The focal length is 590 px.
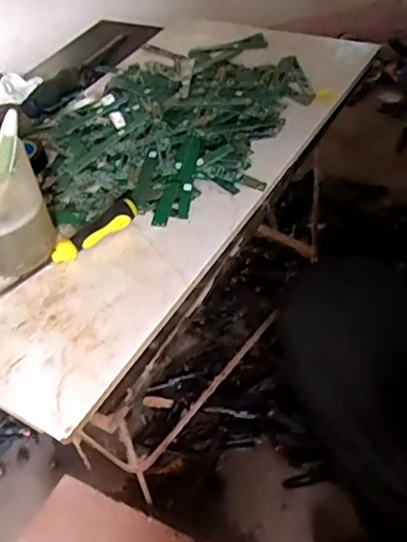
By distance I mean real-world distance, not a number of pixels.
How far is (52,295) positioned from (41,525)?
33.8cm

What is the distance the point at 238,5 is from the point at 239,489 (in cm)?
109.4

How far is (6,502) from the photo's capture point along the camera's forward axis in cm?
79.0

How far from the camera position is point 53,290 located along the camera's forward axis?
1.597ft

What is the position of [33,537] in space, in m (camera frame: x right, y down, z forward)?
(-0.193, 0.303, 0.664)

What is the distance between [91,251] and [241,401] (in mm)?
431

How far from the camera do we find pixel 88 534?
66.9cm

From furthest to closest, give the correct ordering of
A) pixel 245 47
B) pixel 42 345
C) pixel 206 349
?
1. pixel 206 349
2. pixel 245 47
3. pixel 42 345

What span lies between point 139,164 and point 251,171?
0.107 metres

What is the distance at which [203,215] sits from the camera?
53.4 centimetres

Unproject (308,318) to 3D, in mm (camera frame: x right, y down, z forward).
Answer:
(83, 37, 470)

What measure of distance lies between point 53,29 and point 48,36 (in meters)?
0.021

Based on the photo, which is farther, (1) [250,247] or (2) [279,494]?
(1) [250,247]

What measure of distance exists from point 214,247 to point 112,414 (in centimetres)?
16.7

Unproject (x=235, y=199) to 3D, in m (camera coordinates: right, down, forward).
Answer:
(0.029, -0.066, 0.545)

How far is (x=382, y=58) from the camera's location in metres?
1.290

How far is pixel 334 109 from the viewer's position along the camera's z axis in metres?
0.634

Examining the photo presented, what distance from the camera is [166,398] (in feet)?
2.909

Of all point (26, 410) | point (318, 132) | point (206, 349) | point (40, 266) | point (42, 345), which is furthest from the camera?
point (206, 349)

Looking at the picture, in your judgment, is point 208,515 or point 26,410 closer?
point 26,410

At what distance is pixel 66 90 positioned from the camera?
0.699 metres

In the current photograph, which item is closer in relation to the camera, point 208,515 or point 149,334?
point 149,334

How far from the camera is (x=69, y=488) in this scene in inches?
28.26
